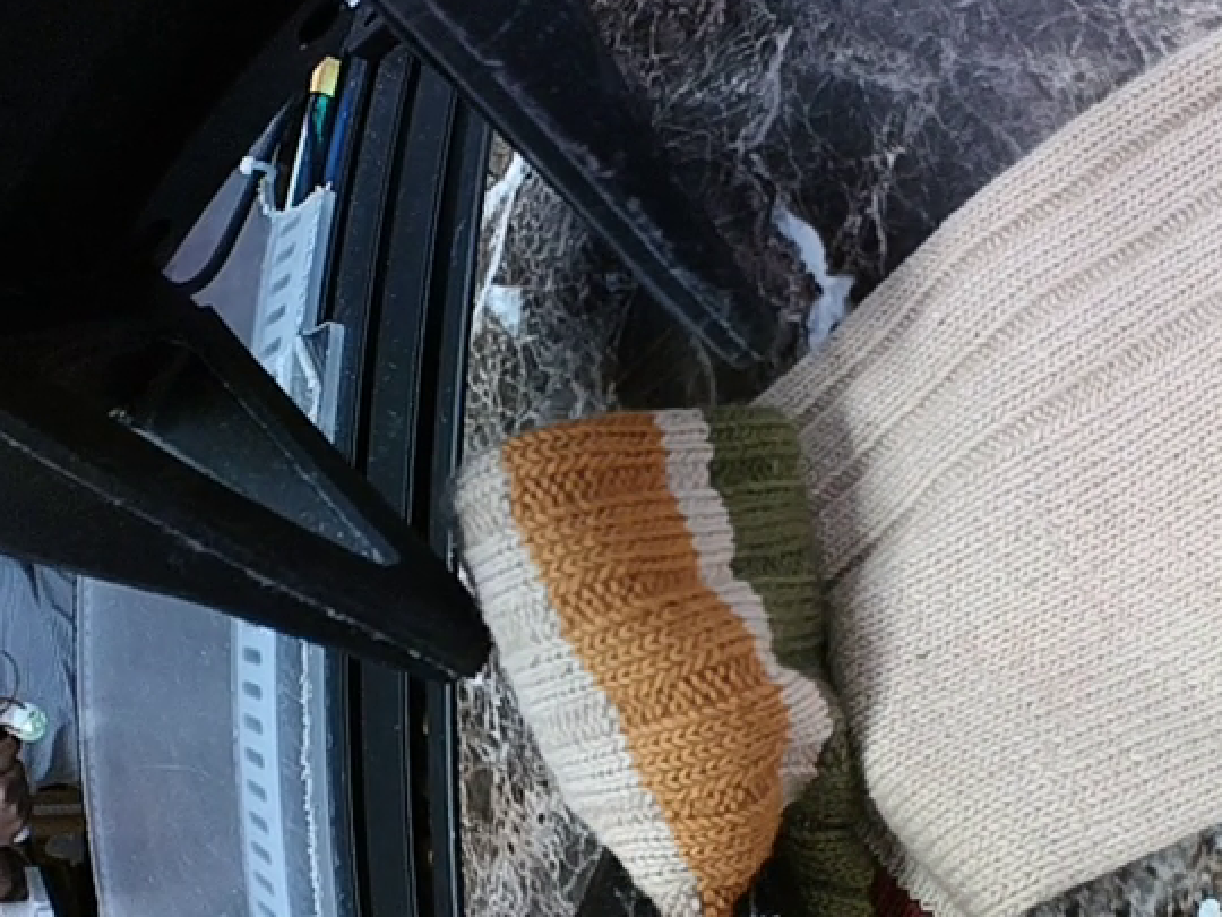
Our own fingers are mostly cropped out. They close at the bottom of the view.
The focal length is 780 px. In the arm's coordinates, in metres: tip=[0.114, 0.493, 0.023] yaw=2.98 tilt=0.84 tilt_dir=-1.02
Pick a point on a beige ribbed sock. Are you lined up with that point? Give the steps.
Beige ribbed sock: at (1121, 433)
Where the gripper would land if lowered vertically: (747, 859)
Error right in the image: about 0.054 m
Error up in the image: about 0.054 m
Image right, in the arm's axes = (cos(yaw), sin(yaw)) = (cos(2.98), sin(2.98)) = (-0.987, 0.161)
Image up, in the arm's axes = (-sin(yaw), cos(yaw)) = (-0.161, -0.987)
Move = error right * image right + error up * image up = 0.054 * (-0.987, 0.161) + 0.054 * (-0.161, -0.987) = (-0.062, -0.045) m
Goal = tip + move = (0.114, 0.493) + (-0.062, -0.045) = (0.052, 0.448) m
Length of the move = sqrt((-0.062)^2 + (-0.045)^2) = 0.077 m
Lined up (within 0.02 m)? 0.077 >= 0.02, so no
